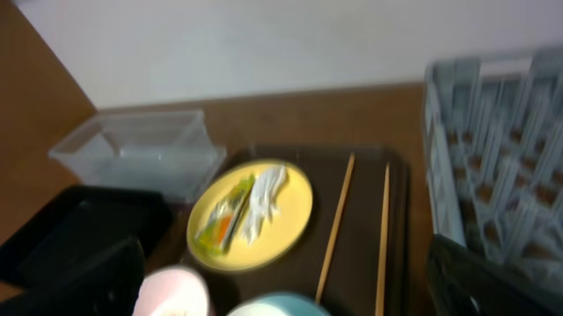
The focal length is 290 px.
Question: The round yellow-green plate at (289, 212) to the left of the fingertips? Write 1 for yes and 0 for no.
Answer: 0

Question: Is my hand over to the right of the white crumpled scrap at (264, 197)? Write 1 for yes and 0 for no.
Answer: 1

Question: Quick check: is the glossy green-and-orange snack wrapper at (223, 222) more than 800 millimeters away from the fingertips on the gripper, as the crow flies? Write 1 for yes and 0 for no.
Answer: 0

